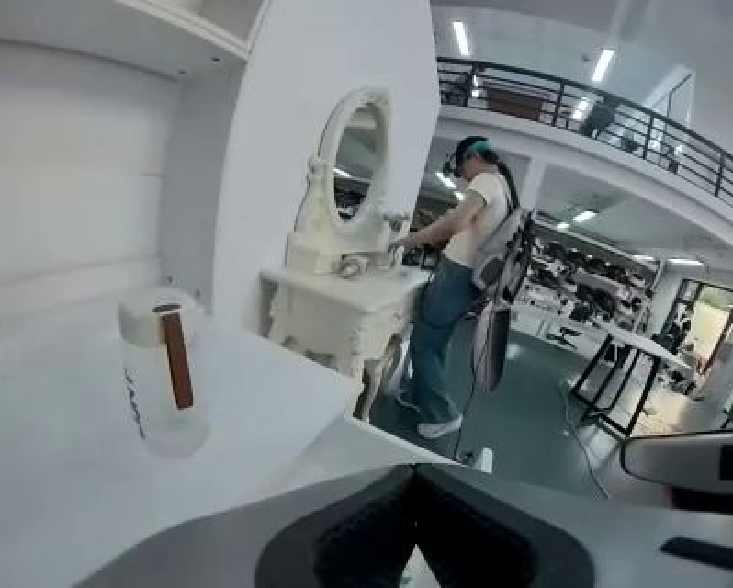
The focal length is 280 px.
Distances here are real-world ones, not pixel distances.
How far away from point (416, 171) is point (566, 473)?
7.418 feet

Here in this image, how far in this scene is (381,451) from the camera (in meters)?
0.39

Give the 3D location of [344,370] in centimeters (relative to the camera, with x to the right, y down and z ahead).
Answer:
(-7.6, 25.0, 89.6)

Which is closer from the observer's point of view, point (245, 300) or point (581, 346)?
point (245, 300)

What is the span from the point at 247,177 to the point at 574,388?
2.81 metres

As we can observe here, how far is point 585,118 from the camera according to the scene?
3.03 meters

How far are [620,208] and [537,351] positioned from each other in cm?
317.0

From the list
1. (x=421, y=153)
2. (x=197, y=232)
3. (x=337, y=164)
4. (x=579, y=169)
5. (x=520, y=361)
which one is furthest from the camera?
(x=579, y=169)

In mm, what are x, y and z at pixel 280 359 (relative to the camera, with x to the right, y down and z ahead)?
(-149, 108, 462)

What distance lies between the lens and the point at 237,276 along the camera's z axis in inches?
34.68

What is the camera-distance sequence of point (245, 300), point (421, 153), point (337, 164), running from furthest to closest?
point (421, 153)
point (337, 164)
point (245, 300)

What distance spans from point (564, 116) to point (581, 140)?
0.55 meters

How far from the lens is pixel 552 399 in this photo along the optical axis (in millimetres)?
1918

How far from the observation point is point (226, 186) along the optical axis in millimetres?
509

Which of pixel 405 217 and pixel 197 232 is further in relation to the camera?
pixel 405 217

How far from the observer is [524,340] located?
325.2cm

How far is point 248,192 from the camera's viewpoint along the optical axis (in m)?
0.82

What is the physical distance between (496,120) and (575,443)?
390.4 centimetres

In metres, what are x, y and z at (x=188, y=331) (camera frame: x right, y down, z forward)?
(-0.149, 0.028, 0.215)

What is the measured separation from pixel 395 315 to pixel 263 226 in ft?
1.88

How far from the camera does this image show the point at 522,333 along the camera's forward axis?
3574mm

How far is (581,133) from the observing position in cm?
299.8

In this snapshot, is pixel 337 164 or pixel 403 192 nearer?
pixel 337 164
